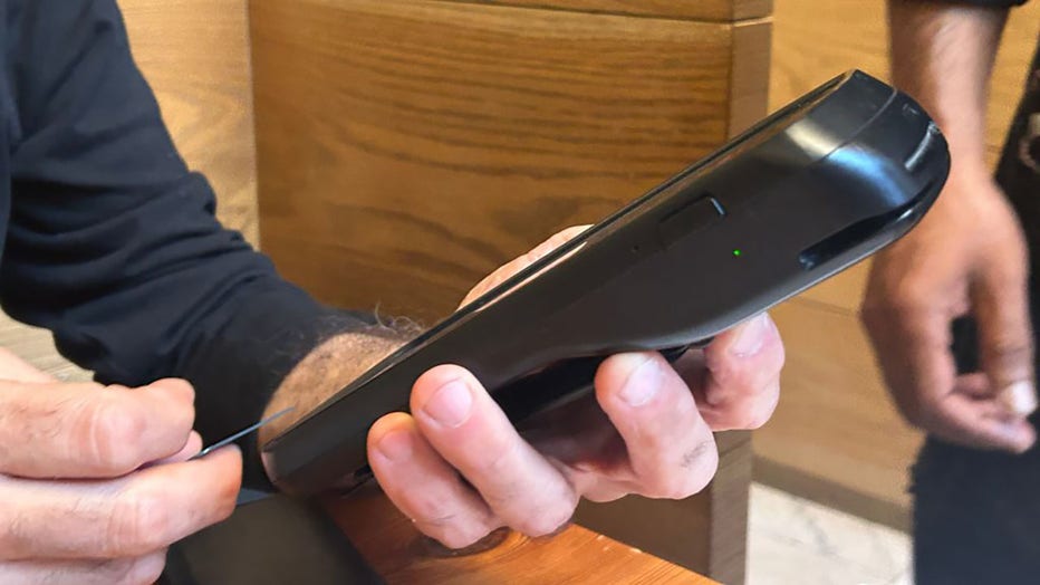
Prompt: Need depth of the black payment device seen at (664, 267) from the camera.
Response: approximately 14.9 in

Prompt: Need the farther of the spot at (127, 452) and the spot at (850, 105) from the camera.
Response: the spot at (127, 452)

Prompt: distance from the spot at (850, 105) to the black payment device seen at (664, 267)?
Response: approximately 2.4 in

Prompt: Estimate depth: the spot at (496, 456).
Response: approximately 16.9 in

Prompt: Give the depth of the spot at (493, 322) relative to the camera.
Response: approximately 16.0 in

